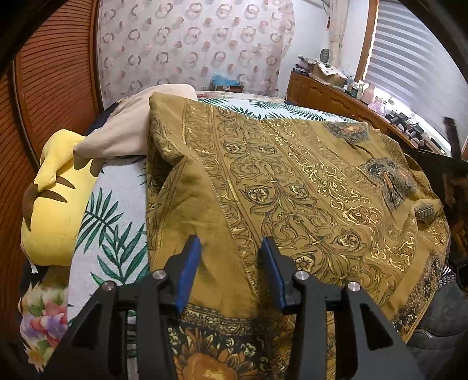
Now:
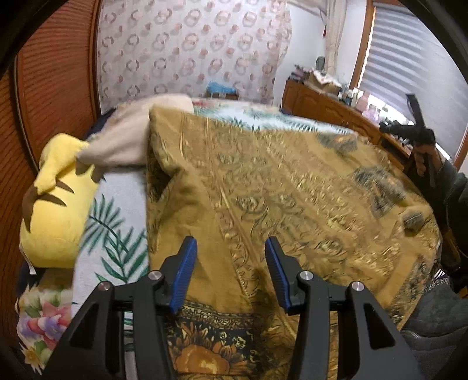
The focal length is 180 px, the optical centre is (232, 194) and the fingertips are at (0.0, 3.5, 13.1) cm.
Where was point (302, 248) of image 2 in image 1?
[318, 243]
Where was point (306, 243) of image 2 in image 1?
[321, 237]
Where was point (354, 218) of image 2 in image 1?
[370, 211]
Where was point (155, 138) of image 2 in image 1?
[155, 125]
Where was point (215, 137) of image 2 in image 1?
[220, 125]
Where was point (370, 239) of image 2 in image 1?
[385, 233]
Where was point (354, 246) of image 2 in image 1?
[371, 240]
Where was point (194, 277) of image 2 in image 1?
[198, 279]
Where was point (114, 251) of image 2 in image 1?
[111, 248]
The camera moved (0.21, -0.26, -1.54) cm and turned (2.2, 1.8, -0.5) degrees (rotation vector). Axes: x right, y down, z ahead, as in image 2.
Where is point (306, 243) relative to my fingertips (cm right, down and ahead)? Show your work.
Same point in image 1: (321, 237)
Lens distortion: too large to triangulate
Depth by eye ≈ 14.6 cm
Right of the camera ≈ 6.5 cm
Down from the camera ≈ 4.4 cm
From the fingertips = (right, down, depth) − fingertips = (6.5, 4.4, 14.6) − (0.0, 3.5, 13.1) = (6.5, 0.9, 1.5) cm
If I closed now, would that point be between the fingertips? no
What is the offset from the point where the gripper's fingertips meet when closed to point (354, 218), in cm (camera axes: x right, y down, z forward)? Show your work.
Same point in image 1: (370, 211)
Lens distortion: too large to triangulate
Depth by eye ≈ 17.0 cm
Right of the camera ≈ 14.0 cm
Down from the camera ≈ 2.8 cm
From the fingertips = (right, down, depth) − fingertips = (14.0, 2.8, 17.0) − (0.0, 3.5, 13.1) = (14.0, -0.7, 3.9) cm
If I closed now, would that point be between the fingertips? no
